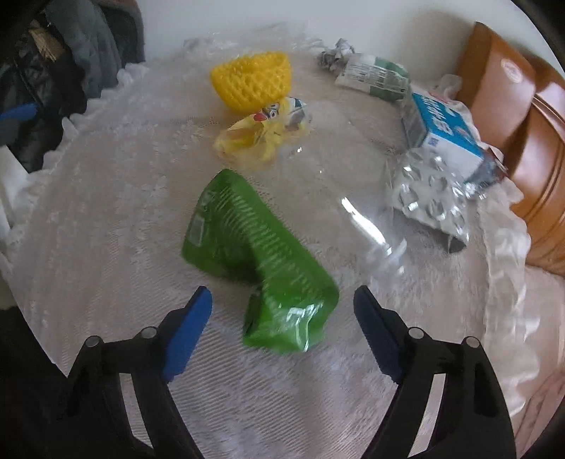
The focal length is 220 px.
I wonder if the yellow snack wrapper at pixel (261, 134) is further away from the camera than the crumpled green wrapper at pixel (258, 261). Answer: yep
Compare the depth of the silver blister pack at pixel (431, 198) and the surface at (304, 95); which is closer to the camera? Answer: silver blister pack at pixel (431, 198)
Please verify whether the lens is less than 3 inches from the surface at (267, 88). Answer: nope
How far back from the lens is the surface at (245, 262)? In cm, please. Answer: 11.1
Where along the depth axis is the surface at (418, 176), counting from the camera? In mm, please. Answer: 134
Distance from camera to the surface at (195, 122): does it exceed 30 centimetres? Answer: nope
